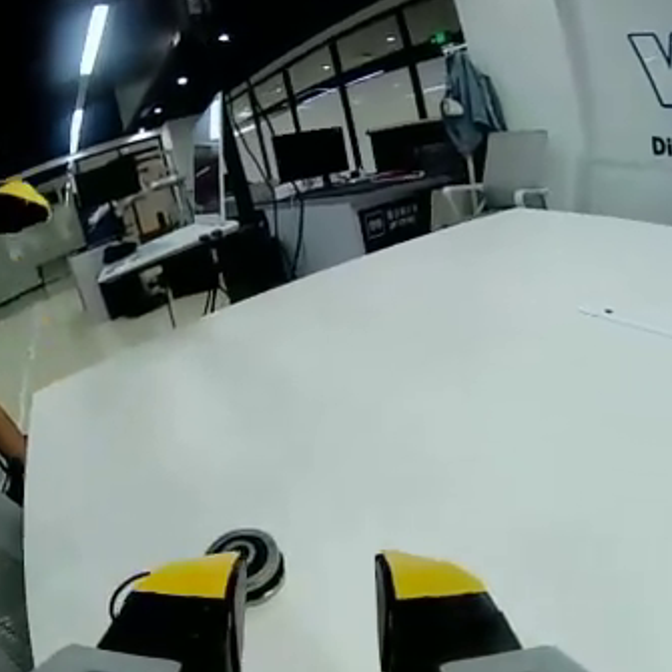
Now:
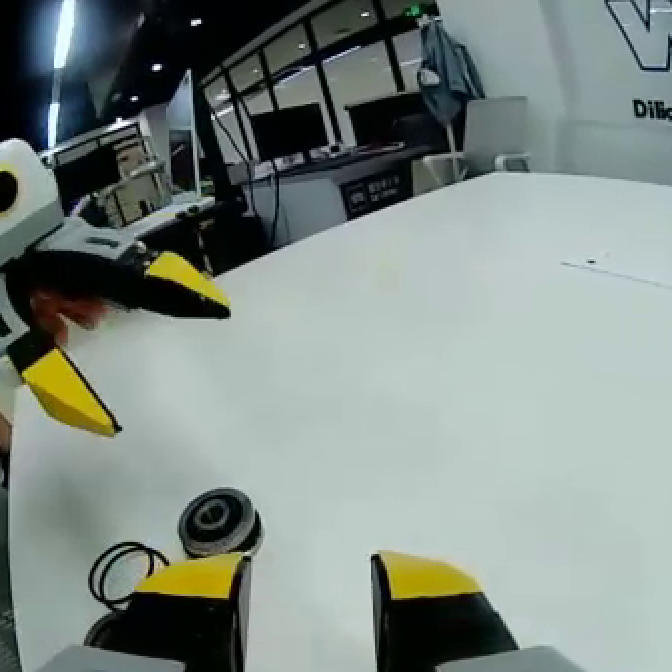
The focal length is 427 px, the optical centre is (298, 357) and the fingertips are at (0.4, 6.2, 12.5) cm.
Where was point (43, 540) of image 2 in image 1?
[62, 562]
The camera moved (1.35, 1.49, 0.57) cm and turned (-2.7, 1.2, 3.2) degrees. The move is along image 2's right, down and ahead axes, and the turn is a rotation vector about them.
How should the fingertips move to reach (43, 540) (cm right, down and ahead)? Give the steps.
Match in image 1: (62, 562)
Lens distortion: too large to triangulate
Depth ≈ 23.1 cm
Right of the camera ≈ -17.3 cm
Down from the camera ≈ 12.4 cm
From the fingertips = (right, down, depth) - fingertips = (-17.3, 12.4, 23.1) - (0.4, 6.2, 12.5) = (-17.7, 6.2, 10.6) cm
Between the fingers? no
